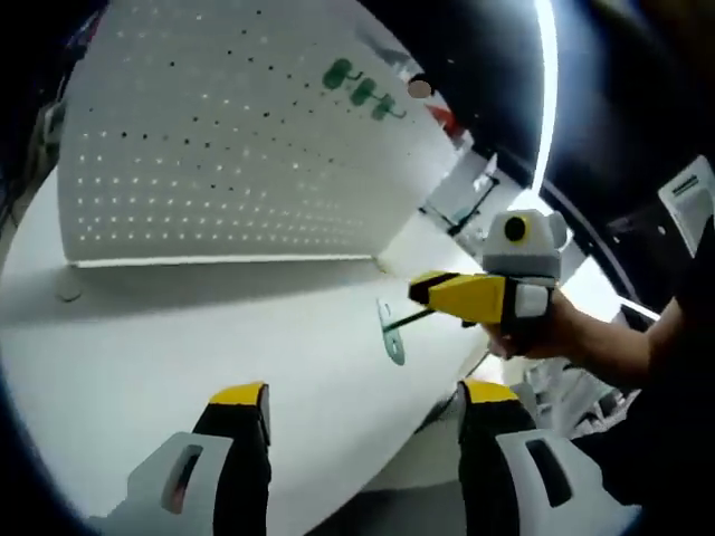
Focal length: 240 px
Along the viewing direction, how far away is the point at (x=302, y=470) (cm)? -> 18.4 cm
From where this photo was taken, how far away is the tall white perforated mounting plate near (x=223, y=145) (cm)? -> 20.5 cm
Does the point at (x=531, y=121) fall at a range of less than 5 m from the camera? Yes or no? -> yes
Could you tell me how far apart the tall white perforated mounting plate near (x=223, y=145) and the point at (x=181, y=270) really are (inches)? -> 7.3 in
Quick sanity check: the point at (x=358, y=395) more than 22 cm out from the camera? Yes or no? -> yes
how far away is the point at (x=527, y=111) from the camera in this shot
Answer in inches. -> 87.0 in
